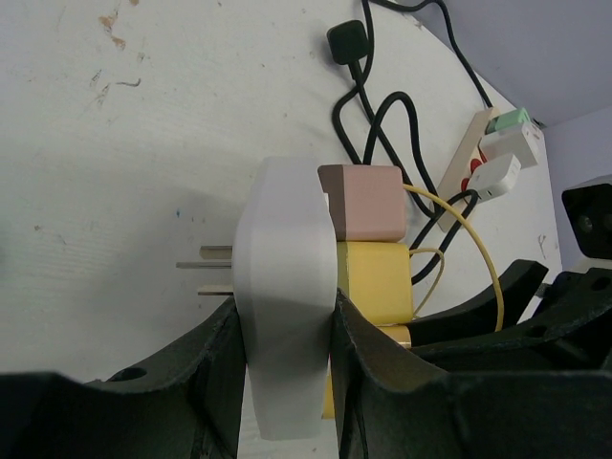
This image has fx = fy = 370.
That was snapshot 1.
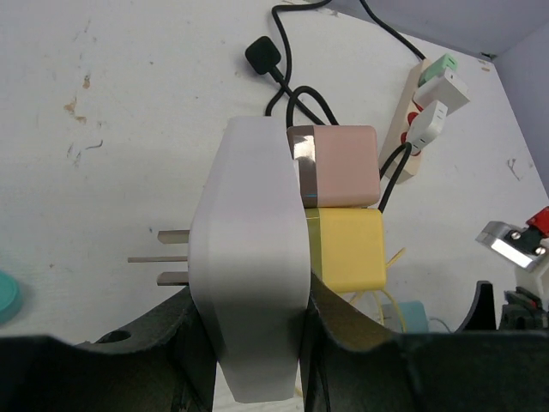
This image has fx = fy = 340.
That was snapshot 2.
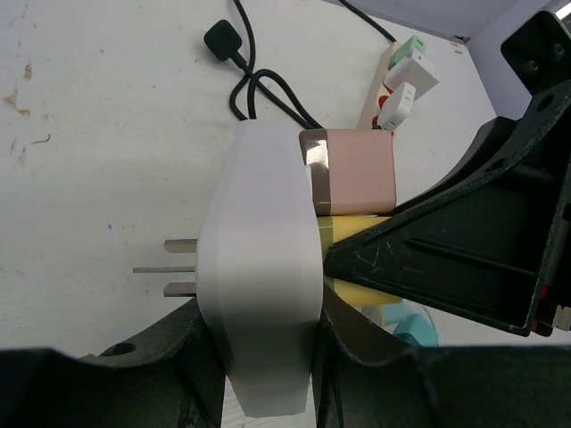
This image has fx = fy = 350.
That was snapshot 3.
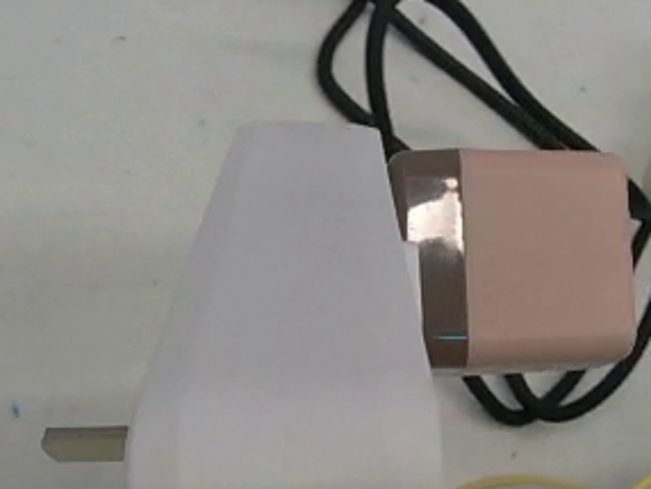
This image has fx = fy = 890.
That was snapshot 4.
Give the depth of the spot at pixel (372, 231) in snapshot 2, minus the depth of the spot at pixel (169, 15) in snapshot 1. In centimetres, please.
-11.2 cm

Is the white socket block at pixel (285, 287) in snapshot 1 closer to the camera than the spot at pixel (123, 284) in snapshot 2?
yes

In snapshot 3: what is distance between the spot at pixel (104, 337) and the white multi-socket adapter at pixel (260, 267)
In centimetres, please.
24.0 cm

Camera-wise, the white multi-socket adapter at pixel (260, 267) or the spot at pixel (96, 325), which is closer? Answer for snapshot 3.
the white multi-socket adapter at pixel (260, 267)

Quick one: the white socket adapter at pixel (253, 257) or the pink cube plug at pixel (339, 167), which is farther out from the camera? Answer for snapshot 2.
the pink cube plug

